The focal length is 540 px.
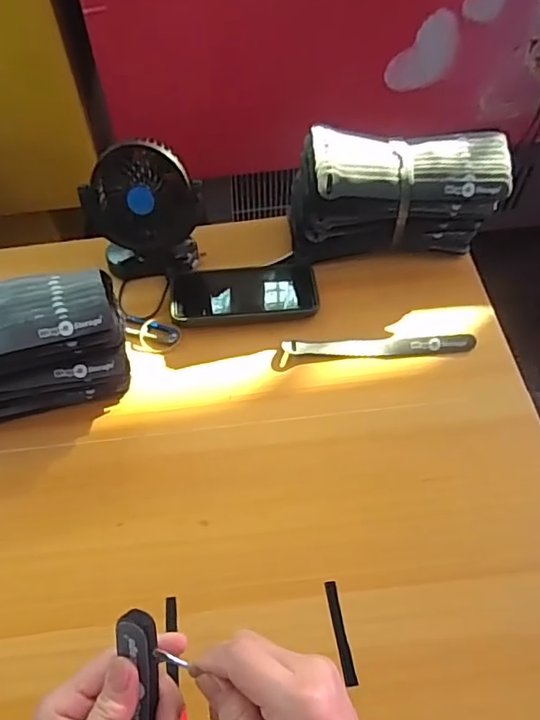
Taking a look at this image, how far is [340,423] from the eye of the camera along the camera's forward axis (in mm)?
559

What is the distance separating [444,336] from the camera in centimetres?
60.2

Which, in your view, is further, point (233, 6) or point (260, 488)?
point (233, 6)

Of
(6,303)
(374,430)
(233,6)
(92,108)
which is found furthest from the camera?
(92,108)

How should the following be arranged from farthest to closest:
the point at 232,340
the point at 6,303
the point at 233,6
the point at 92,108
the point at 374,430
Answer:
the point at 92,108 > the point at 233,6 > the point at 232,340 > the point at 374,430 > the point at 6,303

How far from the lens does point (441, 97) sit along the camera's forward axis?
1058 millimetres

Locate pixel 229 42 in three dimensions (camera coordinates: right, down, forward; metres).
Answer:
(-0.070, -0.469, 0.940)

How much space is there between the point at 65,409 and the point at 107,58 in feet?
2.093

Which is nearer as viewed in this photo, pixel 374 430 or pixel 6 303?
pixel 6 303

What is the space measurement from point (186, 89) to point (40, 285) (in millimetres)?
573

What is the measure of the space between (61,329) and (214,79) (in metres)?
0.635

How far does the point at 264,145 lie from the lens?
1.057 meters

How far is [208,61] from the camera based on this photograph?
0.948m

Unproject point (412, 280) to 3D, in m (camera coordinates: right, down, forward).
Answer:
(0.162, -0.083, 0.682)

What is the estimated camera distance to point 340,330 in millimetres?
630

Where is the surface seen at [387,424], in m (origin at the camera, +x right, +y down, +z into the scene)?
(0.116, 0.071, 0.554)

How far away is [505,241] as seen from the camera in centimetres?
141.2

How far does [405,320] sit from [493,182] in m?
0.161

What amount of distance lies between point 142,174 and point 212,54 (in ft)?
1.460

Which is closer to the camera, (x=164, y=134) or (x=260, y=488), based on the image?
(x=260, y=488)

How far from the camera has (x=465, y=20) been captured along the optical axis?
97.9cm

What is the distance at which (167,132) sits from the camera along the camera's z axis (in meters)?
0.997

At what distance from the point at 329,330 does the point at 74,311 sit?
278 millimetres
